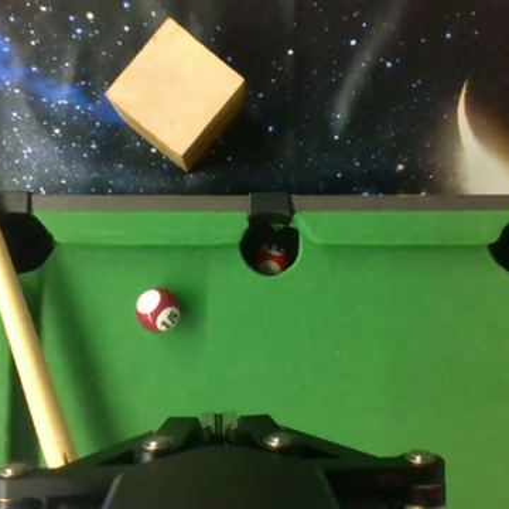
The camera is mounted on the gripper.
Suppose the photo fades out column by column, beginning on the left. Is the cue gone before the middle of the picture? yes
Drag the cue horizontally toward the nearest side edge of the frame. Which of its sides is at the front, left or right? left
